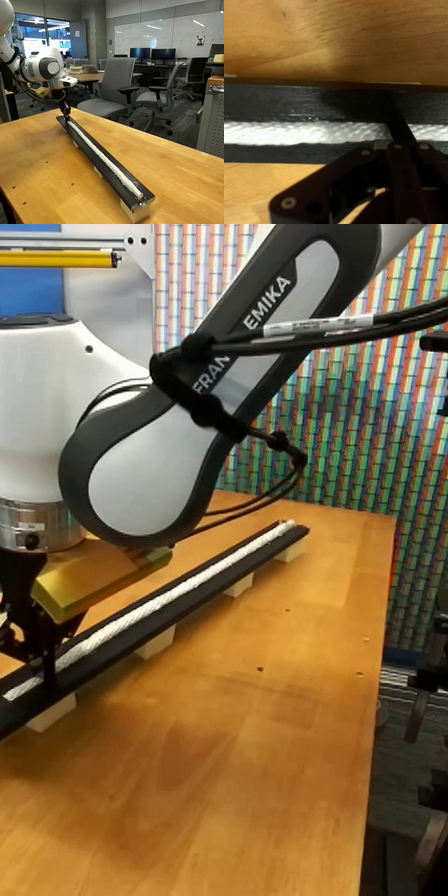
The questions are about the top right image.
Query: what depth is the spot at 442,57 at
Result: Somewhere near 19.1 centimetres.
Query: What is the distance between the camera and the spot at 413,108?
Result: About 15.6 centimetres from the camera.
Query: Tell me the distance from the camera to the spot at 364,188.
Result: Its depth is about 12.2 centimetres.
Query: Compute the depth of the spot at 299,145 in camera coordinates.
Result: Roughly 17.9 centimetres from the viewpoint.
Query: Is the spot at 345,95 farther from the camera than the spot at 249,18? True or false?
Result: False
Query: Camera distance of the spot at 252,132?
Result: The camera is 17.7 centimetres from the spot at 252,132.
